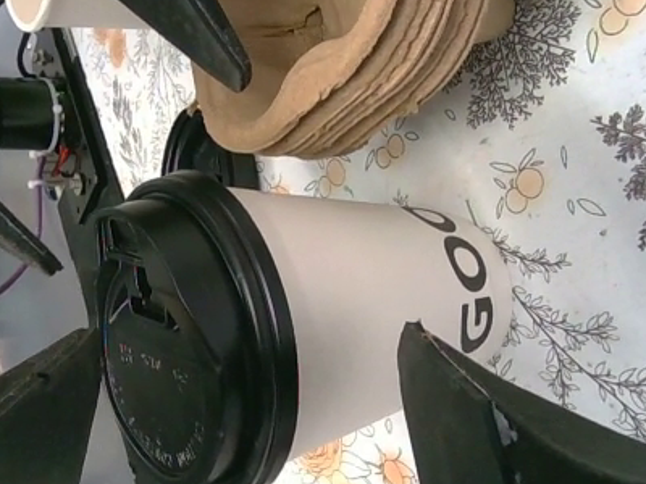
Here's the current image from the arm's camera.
Q1. Between the surface at 160,457 and the surface at 525,284, which is further from where the shot was taken?
A1. the surface at 525,284

Q2. Between the surface at 604,481 and the surface at 251,355, which is further from where the shot was taken?
A2. the surface at 251,355

Q3. What's the camera depth reading for the surface at 578,289?
A3. 20.5 cm

Q4. Compute the depth of the surface at 186,47 in camera coordinates.
A4. 19.5 cm

Q5. Taking 9 cm as the threshold, is the surface at 283,139 beyond it from the camera? Return a boolean.
A5. true

